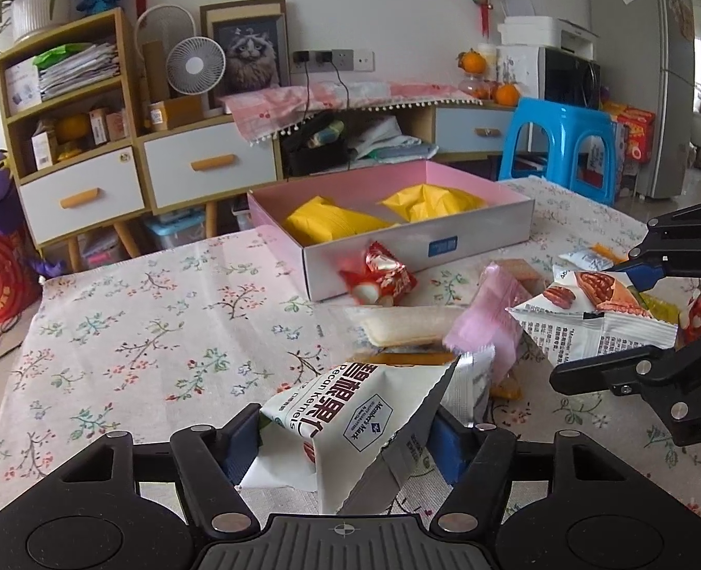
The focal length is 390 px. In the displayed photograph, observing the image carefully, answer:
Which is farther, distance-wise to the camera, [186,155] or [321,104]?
[321,104]

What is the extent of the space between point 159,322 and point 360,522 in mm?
282

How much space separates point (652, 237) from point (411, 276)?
0.178m

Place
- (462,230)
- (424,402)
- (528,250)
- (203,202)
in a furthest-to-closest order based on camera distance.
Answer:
(203,202) > (528,250) > (462,230) > (424,402)

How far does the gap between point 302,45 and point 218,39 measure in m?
0.302

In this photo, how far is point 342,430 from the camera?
0.110m

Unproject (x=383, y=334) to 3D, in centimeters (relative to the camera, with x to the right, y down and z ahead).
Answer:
(1.9, 2.8, 21.8)

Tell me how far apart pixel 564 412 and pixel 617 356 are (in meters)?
0.085

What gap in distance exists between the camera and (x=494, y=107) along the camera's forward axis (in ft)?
4.185

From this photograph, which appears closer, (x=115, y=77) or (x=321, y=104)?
(x=115, y=77)

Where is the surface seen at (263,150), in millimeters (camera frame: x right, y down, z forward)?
(-245, -386, 1040)

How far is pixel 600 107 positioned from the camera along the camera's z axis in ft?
4.755

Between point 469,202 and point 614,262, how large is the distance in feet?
0.536

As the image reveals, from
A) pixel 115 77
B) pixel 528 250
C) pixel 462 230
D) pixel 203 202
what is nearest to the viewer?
pixel 462 230

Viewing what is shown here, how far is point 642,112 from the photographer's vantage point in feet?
4.589

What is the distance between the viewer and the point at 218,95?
1.117 meters

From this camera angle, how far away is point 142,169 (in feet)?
2.996

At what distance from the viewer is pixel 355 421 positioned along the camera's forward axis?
11.4cm

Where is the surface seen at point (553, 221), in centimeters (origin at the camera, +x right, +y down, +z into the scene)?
(25.9, -8.5, 44.1)

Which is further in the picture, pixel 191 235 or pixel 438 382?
pixel 191 235

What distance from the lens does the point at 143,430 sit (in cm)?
19.4

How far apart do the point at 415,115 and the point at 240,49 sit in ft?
2.107

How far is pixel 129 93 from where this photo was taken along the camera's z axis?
811 millimetres
